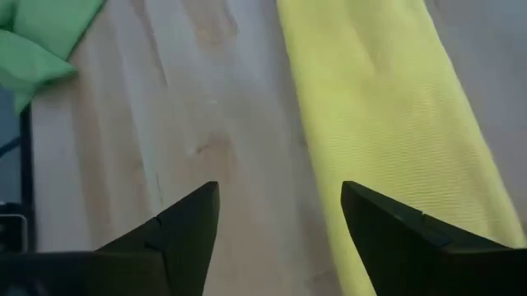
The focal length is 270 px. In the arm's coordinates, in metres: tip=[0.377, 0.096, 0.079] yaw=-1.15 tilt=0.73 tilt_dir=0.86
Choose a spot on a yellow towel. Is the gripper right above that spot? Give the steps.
Yellow towel: pixel (396, 141)
Going straight down, the gripper lands at: (319, 204)
Offset right in the picture ~ 0.051 m
Offset up in the picture ~ 0.038 m
Picture right, in the arm's axes = (cos(yaw), sin(yaw)) = (cos(-1.15), sin(-1.15)) = (0.408, -0.913)
Picture up, in the arm's axes = (-sin(yaw), cos(yaw)) = (0.913, 0.408)
Move = offset right * picture right + offset up * picture up = 0.051 * (0.408, -0.913) + 0.038 * (0.913, 0.408) = (0.056, -0.031) m
Target = tip + move = (0.377, 0.096) + (0.056, -0.031) = (0.433, 0.065) m
Distance to move = sqrt(0.056**2 + (-0.031)**2) = 0.064 m
Lined up (within 0.02 m)? 0.064 >= 0.02, so no
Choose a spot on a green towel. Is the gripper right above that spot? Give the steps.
Green towel: pixel (44, 25)
Going straight down, the gripper lands at: (319, 204)
Offset right in the picture ~ -0.320 m
Offset up in the picture ~ 0.223 m
Picture right, in the arm's axes = (cos(yaw), sin(yaw)) = (cos(-1.15), sin(-1.15)) = (0.408, -0.913)
Picture up, in the arm's axes = (-sin(yaw), cos(yaw)) = (0.913, 0.408)
Move = offset right * picture right + offset up * picture up = -0.320 * (0.408, -0.913) + 0.223 * (0.913, 0.408) = (0.073, 0.383) m
Target = tip + move = (0.377, 0.096) + (0.073, 0.383) = (0.450, 0.479) m
Distance to move = sqrt(0.073**2 + 0.383**2) = 0.390 m
Lined up (within 0.02 m)? 0.390 >= 0.02, so no
